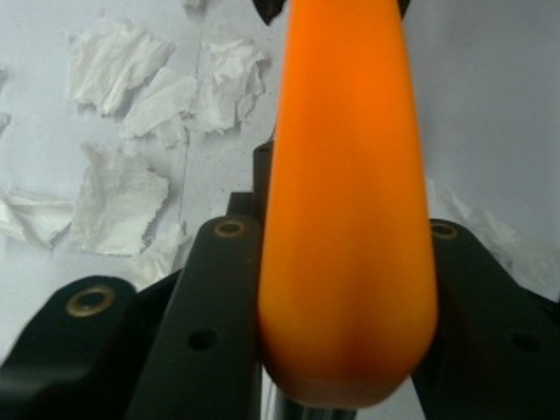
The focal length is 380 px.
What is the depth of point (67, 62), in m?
0.210
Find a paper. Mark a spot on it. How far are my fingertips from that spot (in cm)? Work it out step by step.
Where the fingertips would meet: at (305, 193), depth ≈ 10.8 cm
Paper: at (123, 196), depth ≈ 18.7 cm
Forward = object depth - fingertip depth = 18.7 - 10.8 = 7.9 cm
Right of the fingertips ≈ -8.6 cm
Down from the fingertips ≈ -0.2 cm
Straight-line distance = √(forward² + right² + down²) = √(7.9² + (-8.6)² + (-0.2)²) = 11.7 cm
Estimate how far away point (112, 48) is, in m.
0.198
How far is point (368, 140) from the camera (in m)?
0.071
